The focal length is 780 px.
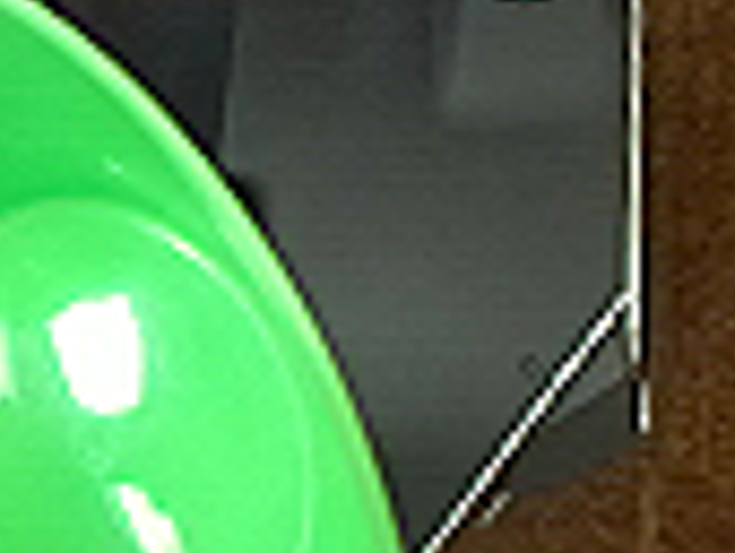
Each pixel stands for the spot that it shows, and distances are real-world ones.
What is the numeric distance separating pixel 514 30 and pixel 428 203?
107mm

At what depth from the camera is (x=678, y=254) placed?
68.7 centimetres

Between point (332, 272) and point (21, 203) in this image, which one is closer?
point (21, 203)

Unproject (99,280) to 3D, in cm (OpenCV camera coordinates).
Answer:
(-5.6, 0.1, 15.7)

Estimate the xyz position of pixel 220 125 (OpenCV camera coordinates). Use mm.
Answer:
(-96, -99, 507)

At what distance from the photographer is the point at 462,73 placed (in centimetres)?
45.2

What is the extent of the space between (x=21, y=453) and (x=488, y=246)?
0.300 metres

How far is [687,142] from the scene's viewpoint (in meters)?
0.699

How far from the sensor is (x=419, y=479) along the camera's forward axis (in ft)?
1.295

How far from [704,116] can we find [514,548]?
39.1cm

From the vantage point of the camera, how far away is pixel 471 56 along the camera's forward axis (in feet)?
1.488

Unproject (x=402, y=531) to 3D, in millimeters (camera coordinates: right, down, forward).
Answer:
(16, 127, 389)

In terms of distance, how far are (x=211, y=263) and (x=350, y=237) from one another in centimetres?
29.3

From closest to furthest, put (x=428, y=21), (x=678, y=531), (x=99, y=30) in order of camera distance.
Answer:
(x=428, y=21)
(x=99, y=30)
(x=678, y=531)

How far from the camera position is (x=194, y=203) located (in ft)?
0.404

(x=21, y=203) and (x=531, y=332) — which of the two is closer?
(x=21, y=203)

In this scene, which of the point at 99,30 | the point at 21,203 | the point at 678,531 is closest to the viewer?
the point at 21,203

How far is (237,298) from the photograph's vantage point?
0.147 meters

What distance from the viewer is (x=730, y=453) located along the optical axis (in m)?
0.660

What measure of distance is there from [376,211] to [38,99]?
1.040 ft

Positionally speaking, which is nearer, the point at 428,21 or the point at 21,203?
the point at 21,203

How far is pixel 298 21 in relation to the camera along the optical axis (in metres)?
0.482

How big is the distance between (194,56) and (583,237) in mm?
284
